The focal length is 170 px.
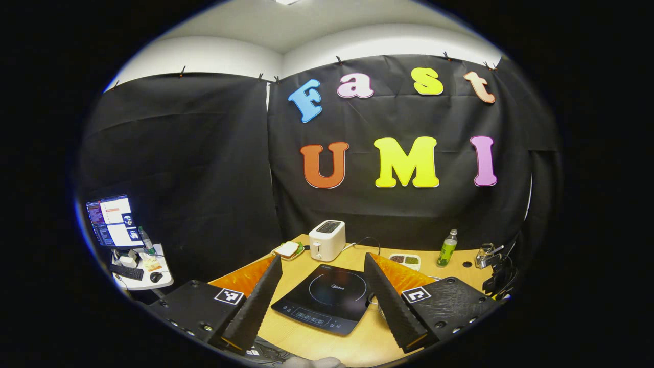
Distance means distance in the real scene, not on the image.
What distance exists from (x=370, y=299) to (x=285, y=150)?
1026 millimetres

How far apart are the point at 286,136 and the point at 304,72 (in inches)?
22.54

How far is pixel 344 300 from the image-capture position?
0.382m

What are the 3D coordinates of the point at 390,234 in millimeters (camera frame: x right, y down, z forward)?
(354, 299, 815)

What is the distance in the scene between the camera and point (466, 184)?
0.598 m

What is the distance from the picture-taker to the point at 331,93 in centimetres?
84.7

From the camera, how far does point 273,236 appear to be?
1.065 m

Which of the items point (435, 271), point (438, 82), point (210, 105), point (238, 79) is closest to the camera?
point (435, 271)

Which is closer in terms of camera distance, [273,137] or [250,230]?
[250,230]

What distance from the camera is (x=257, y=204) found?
3.266ft

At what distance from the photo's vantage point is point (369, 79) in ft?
2.370

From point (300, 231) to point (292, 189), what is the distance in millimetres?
328

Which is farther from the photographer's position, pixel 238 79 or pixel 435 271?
pixel 238 79

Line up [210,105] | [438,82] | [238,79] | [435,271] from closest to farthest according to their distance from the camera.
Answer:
[435,271] < [438,82] < [210,105] < [238,79]

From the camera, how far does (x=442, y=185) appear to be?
67.0 centimetres

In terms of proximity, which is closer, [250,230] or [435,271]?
[435,271]

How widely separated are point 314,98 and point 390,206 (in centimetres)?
86.7

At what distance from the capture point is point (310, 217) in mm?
1005

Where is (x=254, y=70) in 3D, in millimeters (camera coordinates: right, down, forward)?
(-611, -1118, 941)

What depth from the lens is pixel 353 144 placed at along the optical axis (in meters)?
0.855

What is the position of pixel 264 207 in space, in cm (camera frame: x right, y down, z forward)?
(-41.1, 16.2, 103.2)

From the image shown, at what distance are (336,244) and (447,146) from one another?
2.534 feet

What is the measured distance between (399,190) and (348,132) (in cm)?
44.9
